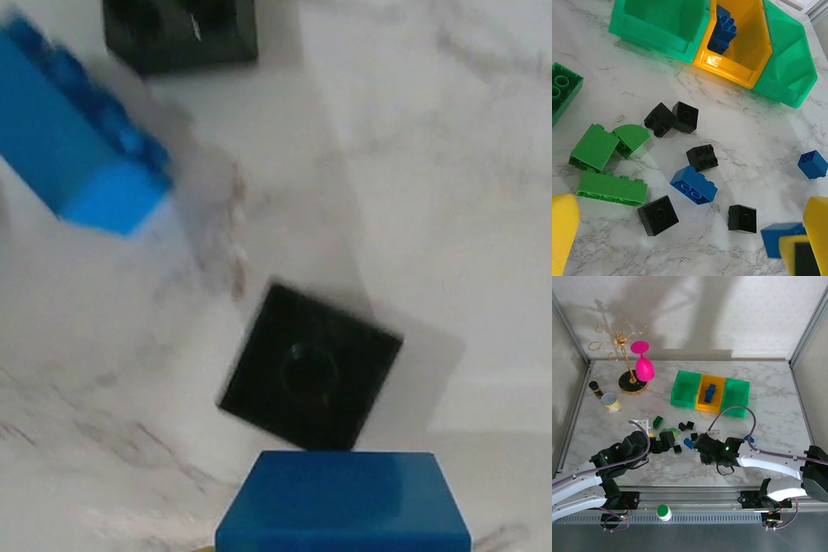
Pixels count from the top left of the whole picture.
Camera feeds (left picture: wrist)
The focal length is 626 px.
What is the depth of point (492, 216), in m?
0.150
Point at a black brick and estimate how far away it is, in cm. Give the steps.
Pixel: (177, 9)
Endpoints: (103, 18), (254, 9)
Apparent size = √((254 − 103)² + (18 − 9)²) = 151 px
Actual size ≈ 3.4 cm
Depth = focal length × actual size ÷ apparent size = 626 × 3.4 ÷ 151 = 14.1 cm
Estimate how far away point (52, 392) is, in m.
0.168
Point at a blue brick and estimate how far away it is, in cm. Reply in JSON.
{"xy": [340, 515], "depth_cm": 8.5}
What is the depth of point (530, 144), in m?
0.148
